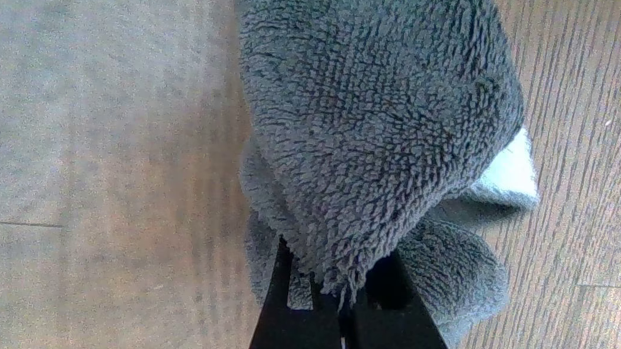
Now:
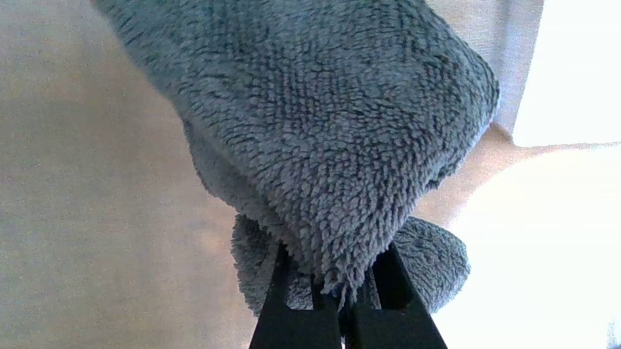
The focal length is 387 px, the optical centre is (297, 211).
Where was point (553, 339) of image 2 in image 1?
out of view
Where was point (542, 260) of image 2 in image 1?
out of view
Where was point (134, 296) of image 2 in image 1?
out of view
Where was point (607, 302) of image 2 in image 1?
out of view
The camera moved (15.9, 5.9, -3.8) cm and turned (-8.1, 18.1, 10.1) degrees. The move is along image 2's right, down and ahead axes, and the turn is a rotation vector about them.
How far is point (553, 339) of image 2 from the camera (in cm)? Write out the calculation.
Same point in image 1: out of view, so can't triangulate
Depth by eye ≈ 71.4 cm
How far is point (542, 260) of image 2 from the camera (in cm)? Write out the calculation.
Same point in image 1: out of view, so can't triangulate
Depth by eye ≈ 58.6 cm
